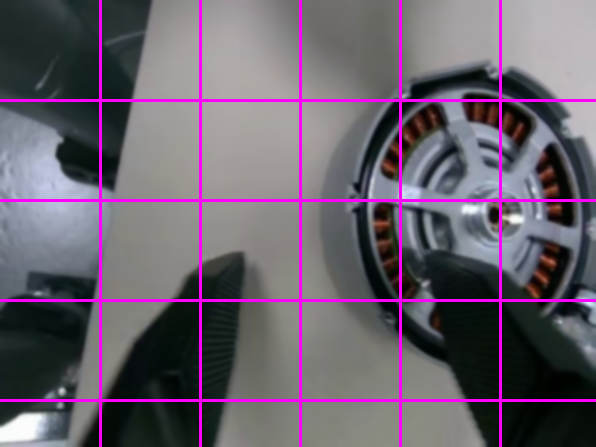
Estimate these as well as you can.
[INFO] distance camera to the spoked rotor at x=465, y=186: 4 inches
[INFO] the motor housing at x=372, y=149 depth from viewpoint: 4 inches
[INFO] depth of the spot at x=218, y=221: 4 inches
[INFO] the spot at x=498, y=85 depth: 5 inches
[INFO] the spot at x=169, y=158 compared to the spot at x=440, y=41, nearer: the spot at x=169, y=158
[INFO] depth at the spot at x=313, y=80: 5 inches
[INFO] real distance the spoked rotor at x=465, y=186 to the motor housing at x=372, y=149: 1 inch
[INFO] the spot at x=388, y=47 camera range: 5 inches
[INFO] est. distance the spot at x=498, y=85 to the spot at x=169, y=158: 4 inches
